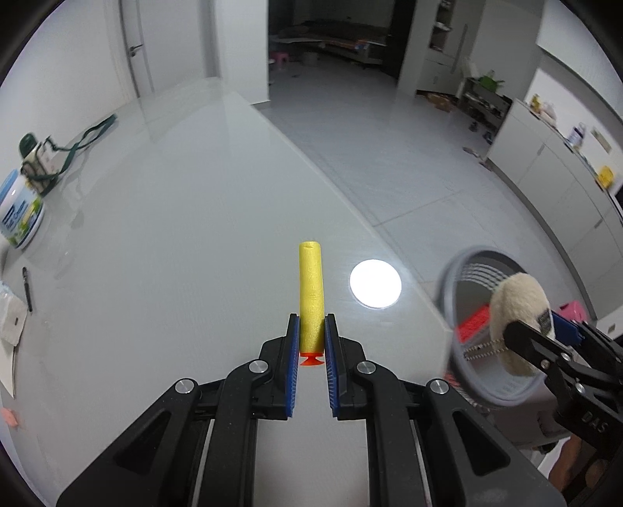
camera-nearest of the yellow foam dart at pixel (310, 288) and the lamp at pixel (374, 283) ... the yellow foam dart
foreground pick, the surface at (246, 202) vs the surface at (442, 179) ... the surface at (246, 202)
measured depth of the surface at (507, 226) ... 139.4 centimeters
the surface at (403, 117) depth estimate ... 211.4 centimeters
true distance the white desk at pixel (163, 233) to the yellow foam dart at pixel (310, 288) ... 24.8 centimeters
